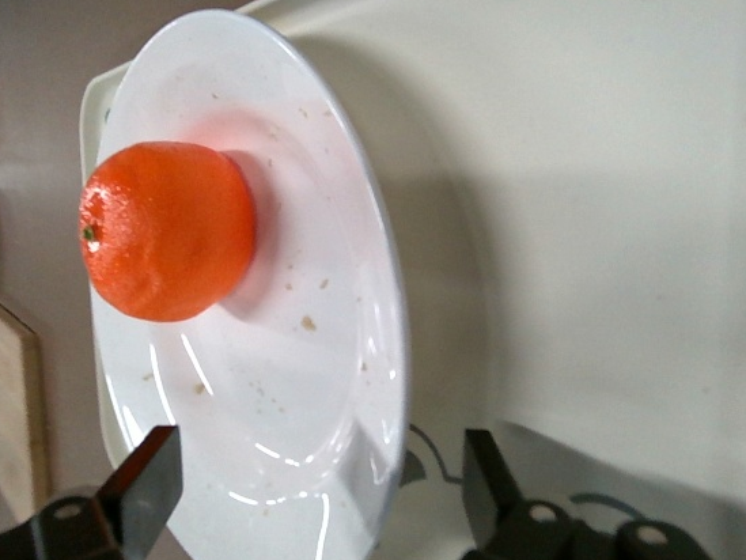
(1) Quick check: the orange at (165, 207) wider than 1 inch? True or false?
Solution: True
(2) Tell me the distance between the plate at (283, 383) and the orange at (165, 207). [inches] Number only.
Solution: 3
